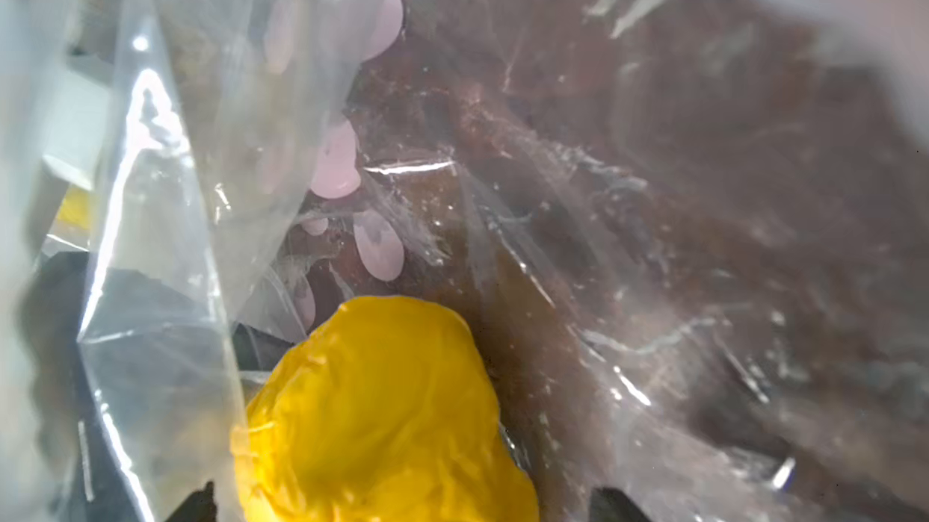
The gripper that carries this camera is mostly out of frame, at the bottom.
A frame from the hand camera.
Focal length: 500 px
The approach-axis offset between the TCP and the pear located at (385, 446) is 2.1 centimeters.
